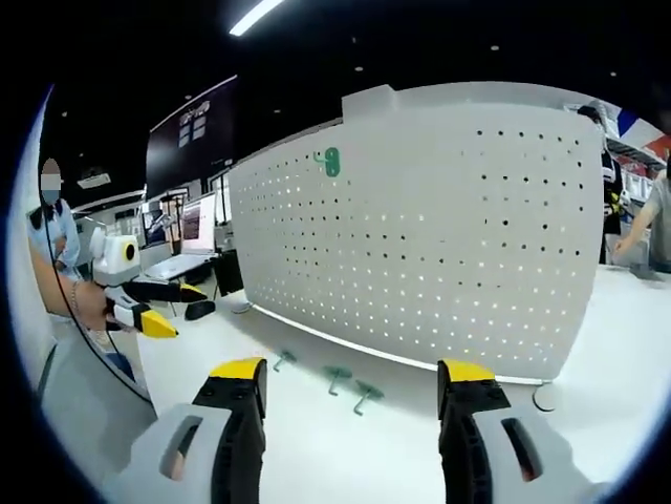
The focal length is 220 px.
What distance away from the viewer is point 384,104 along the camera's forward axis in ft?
7.82

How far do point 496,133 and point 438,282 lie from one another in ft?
0.65

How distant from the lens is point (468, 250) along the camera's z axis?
236 millimetres

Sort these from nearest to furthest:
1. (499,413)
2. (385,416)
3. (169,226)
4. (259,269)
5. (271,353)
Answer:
(499,413)
(385,416)
(271,353)
(259,269)
(169,226)

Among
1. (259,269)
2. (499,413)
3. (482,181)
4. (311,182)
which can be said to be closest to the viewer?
(499,413)

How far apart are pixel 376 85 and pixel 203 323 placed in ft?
10.75

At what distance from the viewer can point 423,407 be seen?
0.23 meters

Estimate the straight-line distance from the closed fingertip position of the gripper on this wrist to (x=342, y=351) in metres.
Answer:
0.27

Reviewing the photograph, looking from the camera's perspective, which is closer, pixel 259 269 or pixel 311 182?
pixel 311 182

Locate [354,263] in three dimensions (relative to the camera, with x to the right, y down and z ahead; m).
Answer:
(0.010, 0.008, 0.332)

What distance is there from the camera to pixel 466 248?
0.777 feet

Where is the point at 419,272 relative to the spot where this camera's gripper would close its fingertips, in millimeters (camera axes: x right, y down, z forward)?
(82, -36, 151)

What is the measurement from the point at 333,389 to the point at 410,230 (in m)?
0.25

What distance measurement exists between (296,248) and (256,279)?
7.43 inches

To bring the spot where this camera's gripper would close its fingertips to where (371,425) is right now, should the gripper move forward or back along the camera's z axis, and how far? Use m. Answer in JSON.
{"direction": "forward", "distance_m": 0.087}

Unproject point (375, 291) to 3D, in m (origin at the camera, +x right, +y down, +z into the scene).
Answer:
(0.041, 0.050, 0.325)

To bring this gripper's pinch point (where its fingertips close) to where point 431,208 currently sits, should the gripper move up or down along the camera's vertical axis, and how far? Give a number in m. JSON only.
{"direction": "up", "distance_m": 0.115}

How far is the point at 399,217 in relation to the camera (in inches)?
10.83

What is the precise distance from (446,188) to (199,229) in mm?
896

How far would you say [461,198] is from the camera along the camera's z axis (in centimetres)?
22.5

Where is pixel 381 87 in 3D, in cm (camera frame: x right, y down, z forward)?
(44.6, -230.2, 233.2)

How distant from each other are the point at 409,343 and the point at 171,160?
1.03m

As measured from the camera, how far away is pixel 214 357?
0.34 m

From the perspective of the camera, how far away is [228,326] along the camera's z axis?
46.5 centimetres

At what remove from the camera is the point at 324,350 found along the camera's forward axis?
0.38m

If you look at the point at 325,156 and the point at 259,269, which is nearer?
the point at 325,156

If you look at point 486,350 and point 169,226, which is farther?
point 169,226
